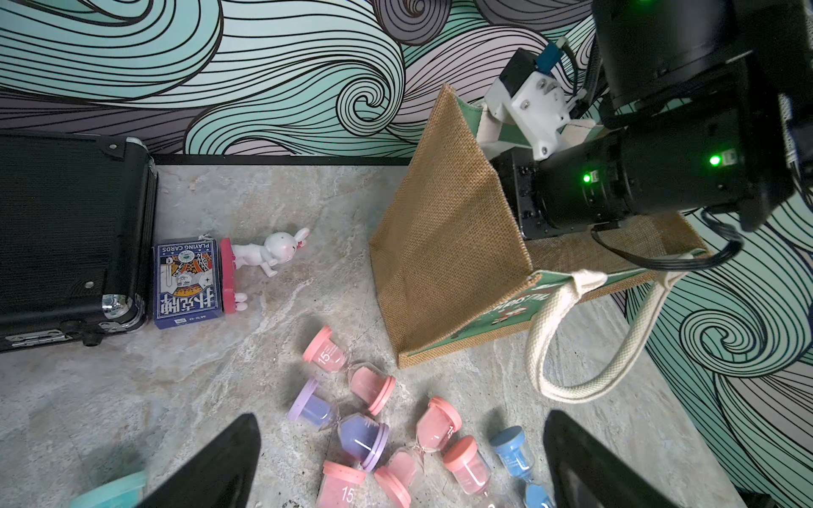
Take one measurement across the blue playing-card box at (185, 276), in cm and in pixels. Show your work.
True span ~ 9.3 cm
Edges: (183, 239), (189, 322)
Span in the image = sqrt((189 - 183)**2 + (322 - 239)**2) = 83 px
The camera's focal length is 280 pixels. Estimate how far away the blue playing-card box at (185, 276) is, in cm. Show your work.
Distance = focal length * true span / span in the image = 280 * 9.3 / 83 = 31.4 cm
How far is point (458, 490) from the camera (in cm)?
33.1
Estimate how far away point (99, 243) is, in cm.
26.5
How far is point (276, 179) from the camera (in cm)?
43.9
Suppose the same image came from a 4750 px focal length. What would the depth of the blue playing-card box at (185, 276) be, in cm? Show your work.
Distance = focal length * true span / span in the image = 4750 * 9.3 / 83 = 532.2 cm
